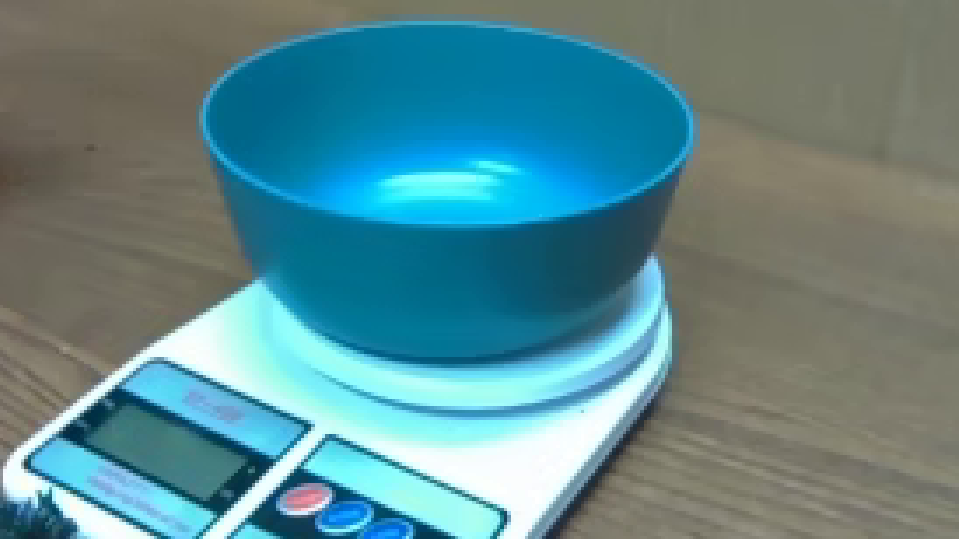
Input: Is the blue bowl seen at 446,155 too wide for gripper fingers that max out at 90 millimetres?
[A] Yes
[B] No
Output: [A] Yes
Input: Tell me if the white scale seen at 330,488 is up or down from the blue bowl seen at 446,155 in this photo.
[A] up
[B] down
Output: [B] down
